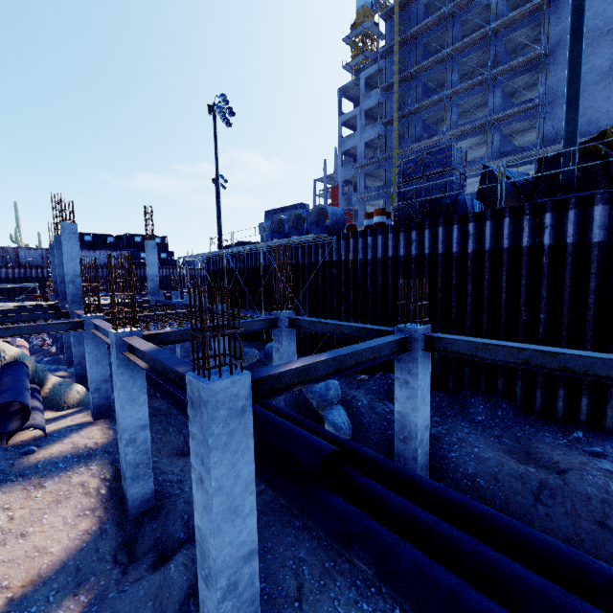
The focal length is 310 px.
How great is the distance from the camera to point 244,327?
32.6ft

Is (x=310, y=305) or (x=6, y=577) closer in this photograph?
(x=6, y=577)

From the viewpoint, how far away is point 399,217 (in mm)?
12734

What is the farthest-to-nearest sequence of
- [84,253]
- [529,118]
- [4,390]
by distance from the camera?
[84,253] → [529,118] → [4,390]

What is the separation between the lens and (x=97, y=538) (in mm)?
7141

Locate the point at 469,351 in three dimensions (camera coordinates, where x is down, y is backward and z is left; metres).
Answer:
(0.95, -6.39, -3.41)

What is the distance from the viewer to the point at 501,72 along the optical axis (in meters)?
28.2

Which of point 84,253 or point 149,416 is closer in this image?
point 149,416

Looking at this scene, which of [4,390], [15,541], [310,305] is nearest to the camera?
[15,541]

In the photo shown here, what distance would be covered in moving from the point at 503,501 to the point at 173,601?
6.97 metres

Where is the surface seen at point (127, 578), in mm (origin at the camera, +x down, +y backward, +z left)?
(5596, -6316, 3681)

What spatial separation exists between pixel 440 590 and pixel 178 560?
535cm

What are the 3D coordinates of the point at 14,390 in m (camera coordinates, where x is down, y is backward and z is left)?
(2.80, -10.25, 9.75)

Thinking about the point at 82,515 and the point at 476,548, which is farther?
the point at 82,515

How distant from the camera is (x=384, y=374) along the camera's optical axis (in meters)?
12.7

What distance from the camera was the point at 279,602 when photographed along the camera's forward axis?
5.57 metres

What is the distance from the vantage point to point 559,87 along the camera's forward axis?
26.0m

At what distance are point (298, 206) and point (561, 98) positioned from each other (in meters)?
24.7

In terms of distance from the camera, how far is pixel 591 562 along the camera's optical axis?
167 inches

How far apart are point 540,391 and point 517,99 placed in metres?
37.2

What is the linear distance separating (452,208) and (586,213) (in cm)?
406

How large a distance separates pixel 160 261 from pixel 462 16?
47.3 meters

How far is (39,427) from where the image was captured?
388 inches
